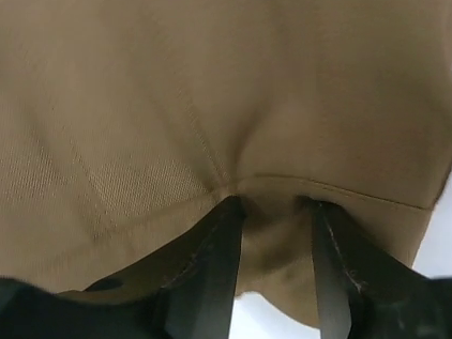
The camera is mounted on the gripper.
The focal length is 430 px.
Along the tool axis, the hemmed cloth @ (267, 50) sits beyond the tool tip by 3.2 cm.
To line the gripper up with the hemmed cloth @ (267, 50), it needs to move 0.2 cm to the left.
